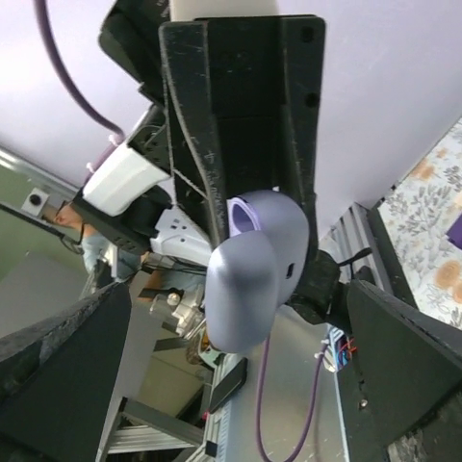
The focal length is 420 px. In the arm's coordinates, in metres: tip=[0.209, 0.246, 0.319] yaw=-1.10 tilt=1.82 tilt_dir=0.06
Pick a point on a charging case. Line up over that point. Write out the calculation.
Charging case: pixel (258, 259)
Spot straight below the gripper: (238, 286)
Error right in the image: about 0.013 m
Error up in the image: about 0.000 m
Image right, in the arm's axes = (cos(yaw), sin(yaw)) = (cos(-1.10), sin(-1.10)) = (0.454, -0.891)
Image up, in the arm's axes = (-sin(yaw), cos(yaw)) = (0.891, 0.454)
Move = error right * image right + error up * image up = 0.013 * (0.454, -0.891) + 0.000 * (0.891, 0.454) = (0.006, -0.012) m
Target = tip + move = (0.209, 0.246) + (0.006, -0.012) = (0.215, 0.234) m
Distance to move = sqrt(0.006^2 + (-0.012)^2) = 0.013 m
Already lined up (within 0.02 m)? 0.013 < 0.02, so yes
